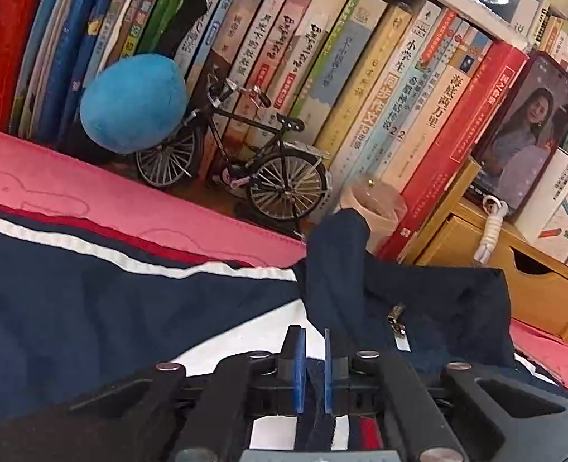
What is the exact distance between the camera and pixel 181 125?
0.994ft

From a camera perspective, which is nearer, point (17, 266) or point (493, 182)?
point (17, 266)

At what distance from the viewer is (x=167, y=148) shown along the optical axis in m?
0.312

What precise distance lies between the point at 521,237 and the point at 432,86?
170 mm

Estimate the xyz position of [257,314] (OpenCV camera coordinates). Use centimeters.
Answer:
(-1.6, 4.8, 23.7)

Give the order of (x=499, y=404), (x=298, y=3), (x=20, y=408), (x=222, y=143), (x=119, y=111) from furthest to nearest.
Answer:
(x=222, y=143) > (x=298, y=3) > (x=119, y=111) > (x=20, y=408) > (x=499, y=404)

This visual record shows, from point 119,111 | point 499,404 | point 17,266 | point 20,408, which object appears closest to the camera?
point 499,404

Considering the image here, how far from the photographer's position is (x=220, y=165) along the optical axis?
0.335 meters

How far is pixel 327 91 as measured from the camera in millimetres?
330

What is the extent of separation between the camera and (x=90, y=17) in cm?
24.9

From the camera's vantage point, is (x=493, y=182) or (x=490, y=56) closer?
(x=490, y=56)

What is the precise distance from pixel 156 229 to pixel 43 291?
10.8 cm

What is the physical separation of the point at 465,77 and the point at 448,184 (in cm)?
9.3

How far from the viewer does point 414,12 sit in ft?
0.958

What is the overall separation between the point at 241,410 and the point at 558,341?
0.480 m

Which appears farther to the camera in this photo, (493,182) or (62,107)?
(493,182)

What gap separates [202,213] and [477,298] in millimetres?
222

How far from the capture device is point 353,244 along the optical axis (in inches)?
10.44

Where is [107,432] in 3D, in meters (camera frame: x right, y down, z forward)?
(-0.033, 0.036, 0.065)

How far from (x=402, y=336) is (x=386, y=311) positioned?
0.080ft

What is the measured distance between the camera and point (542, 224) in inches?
13.42

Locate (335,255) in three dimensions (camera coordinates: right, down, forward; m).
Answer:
(0.032, 0.015, 0.263)

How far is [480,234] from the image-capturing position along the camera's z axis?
1.114 feet
